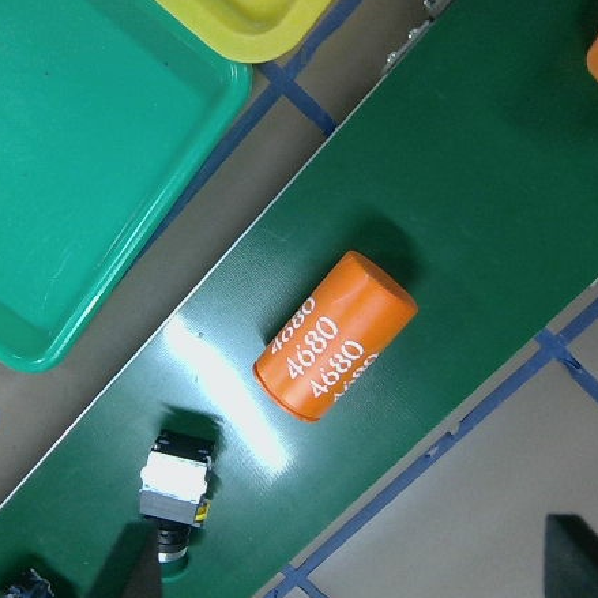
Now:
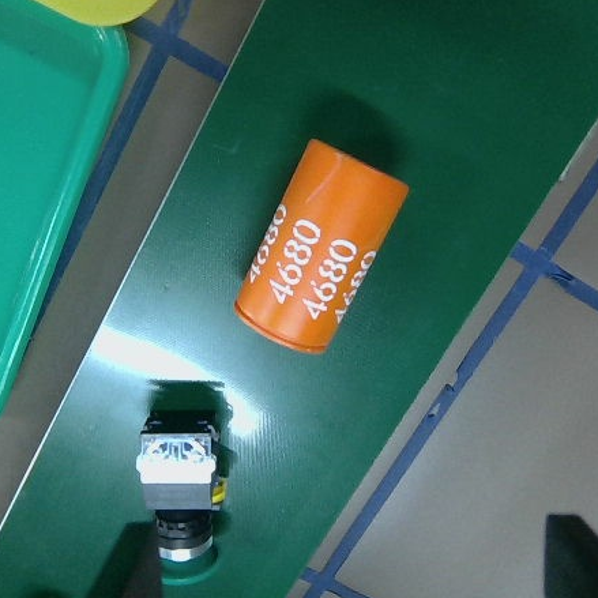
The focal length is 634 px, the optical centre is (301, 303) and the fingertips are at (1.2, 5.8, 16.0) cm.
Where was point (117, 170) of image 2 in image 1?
[212, 180]
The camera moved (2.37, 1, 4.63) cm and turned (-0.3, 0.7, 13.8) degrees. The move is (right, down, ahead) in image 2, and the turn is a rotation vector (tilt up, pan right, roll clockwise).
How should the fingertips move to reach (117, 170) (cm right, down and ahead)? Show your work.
Same point in image 1: (212, 180)
Lens distortion: small
With the camera's turn undone = (212, 180) rotated by (0.3, -0.7, -13.8) degrees = (177, 202)
Disparity in x = 177 - 117 = 60 px
Pixels from centre = 177 - 301 = -124 px
Depth = (focal length * move right - pixels from centre * move ahead) / disparity = (634 * 2.37 - (-124) * 4.63) / 60 = (1502.58 - (-574.12)) / 60 = 2076.7 / 60 = 34.6 cm
Right of the camera = (x - centre x) * depth / focal length = (117 - 301) * 34.6 / 634 = -10.0 cm
Down from the camera = (y - centre y) * depth / focal length = (170 - 303) * 34.6 / 634 = -7.3 cm
Offset = (right, down, depth) - fingertips = (-10.0, -7.3, 34.6) - (1.2, 5.8, 16.0) = (-11.2, -13.1, 18.6) cm
Between the fingers? no
